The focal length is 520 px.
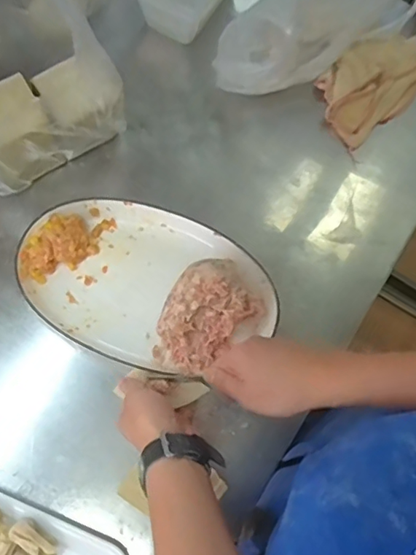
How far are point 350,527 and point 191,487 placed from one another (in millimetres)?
154

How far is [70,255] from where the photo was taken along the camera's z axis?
608 millimetres

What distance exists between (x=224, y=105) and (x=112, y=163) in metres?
0.171

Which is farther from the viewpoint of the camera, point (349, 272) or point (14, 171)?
point (349, 272)

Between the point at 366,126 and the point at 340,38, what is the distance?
0.418 feet

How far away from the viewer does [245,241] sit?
70.3cm

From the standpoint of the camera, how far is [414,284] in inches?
61.71

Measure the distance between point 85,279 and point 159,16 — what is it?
371mm

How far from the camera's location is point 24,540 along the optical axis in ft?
1.653

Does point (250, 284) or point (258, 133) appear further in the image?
point (258, 133)

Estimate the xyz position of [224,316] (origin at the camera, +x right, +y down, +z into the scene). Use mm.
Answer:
(17, 44, 578)

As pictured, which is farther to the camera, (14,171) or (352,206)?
(352,206)

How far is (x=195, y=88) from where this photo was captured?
739mm

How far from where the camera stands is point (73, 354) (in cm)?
59.5

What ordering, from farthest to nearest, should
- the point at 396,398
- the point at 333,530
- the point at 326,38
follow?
the point at 326,38 > the point at 396,398 > the point at 333,530

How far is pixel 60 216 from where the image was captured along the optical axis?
624 millimetres

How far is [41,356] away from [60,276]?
0.102 meters

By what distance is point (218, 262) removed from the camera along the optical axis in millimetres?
602

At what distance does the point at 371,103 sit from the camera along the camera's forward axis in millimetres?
758

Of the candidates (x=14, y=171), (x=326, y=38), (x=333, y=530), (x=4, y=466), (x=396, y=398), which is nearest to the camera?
(x=333, y=530)

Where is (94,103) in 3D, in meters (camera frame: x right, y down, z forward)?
(-0.131, -0.196, 0.609)

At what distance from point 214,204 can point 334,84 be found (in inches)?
9.30

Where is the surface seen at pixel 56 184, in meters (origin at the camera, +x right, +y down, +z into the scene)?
(-0.204, -0.123, 0.697)
